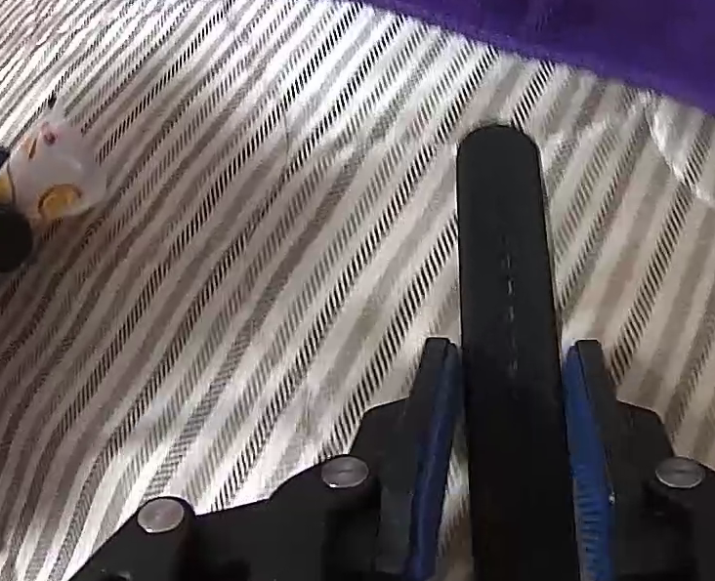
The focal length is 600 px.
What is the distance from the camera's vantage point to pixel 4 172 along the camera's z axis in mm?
148

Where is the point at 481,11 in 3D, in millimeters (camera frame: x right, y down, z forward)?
(32, -77, 150)

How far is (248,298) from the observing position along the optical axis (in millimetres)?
145

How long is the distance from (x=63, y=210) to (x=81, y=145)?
19 mm

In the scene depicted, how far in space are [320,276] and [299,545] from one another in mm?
79

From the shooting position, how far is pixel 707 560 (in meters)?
0.060

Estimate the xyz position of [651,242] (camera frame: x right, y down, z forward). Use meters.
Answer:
(0.068, -0.010, 0.128)

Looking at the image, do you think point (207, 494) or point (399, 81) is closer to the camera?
point (207, 494)

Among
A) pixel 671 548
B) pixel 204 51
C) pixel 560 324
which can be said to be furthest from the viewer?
pixel 204 51

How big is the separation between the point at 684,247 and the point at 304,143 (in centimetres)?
10.2

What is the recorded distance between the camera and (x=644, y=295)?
0.124 metres

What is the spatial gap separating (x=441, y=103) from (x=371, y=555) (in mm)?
118

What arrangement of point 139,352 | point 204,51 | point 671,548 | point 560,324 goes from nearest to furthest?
point 671,548, point 560,324, point 139,352, point 204,51

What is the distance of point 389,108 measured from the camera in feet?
0.514

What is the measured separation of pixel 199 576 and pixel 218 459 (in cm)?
5.7

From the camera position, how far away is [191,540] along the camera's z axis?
0.077 m

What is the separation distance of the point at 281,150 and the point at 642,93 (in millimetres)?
100

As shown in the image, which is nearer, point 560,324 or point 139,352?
point 560,324

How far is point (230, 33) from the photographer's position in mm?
182

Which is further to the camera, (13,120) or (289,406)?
(13,120)

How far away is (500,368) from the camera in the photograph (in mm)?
123

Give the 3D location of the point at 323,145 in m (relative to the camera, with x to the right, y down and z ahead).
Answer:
(-0.010, -0.038, 0.157)

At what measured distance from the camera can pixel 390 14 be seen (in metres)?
0.169
